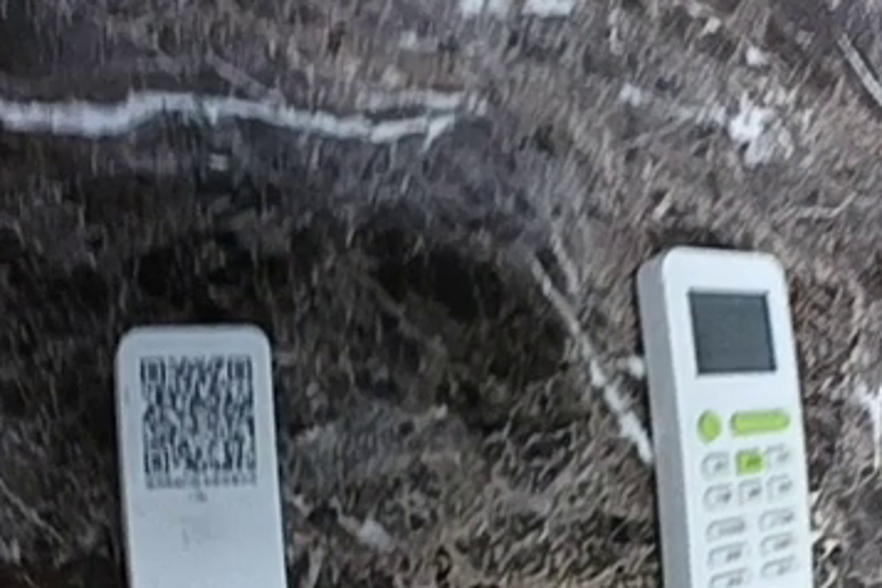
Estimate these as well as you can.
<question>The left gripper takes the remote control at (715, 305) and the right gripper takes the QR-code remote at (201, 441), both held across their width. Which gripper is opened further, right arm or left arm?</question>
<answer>left arm</answer>
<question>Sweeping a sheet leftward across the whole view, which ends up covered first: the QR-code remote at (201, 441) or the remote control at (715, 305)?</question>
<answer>the remote control</answer>
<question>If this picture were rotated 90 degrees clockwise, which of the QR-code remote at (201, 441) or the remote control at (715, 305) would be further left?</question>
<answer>the QR-code remote</answer>
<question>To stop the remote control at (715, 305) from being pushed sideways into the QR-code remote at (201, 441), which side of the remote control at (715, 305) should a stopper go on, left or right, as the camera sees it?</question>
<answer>left</answer>
